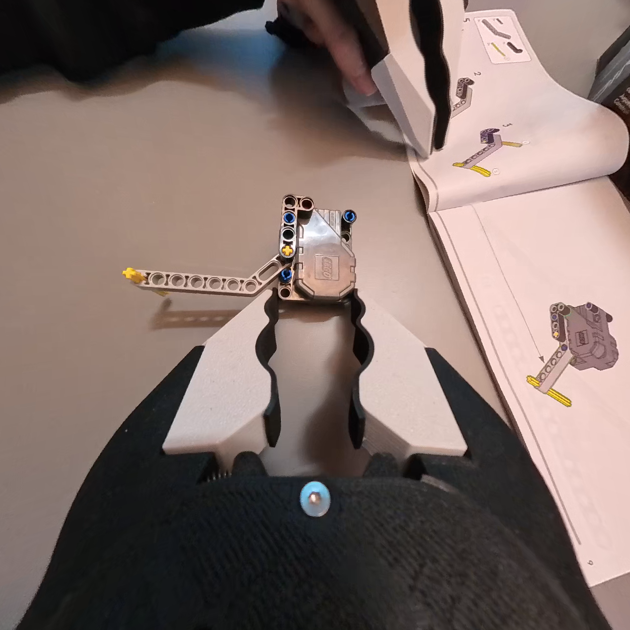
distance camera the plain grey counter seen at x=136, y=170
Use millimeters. about 178 mm
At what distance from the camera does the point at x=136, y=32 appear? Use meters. about 0.188 m
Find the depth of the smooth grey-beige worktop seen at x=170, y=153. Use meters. about 0.182 m
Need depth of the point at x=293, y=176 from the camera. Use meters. about 0.178 m
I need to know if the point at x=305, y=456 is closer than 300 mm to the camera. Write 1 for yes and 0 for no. 1
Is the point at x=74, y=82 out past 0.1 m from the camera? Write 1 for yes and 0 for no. 1
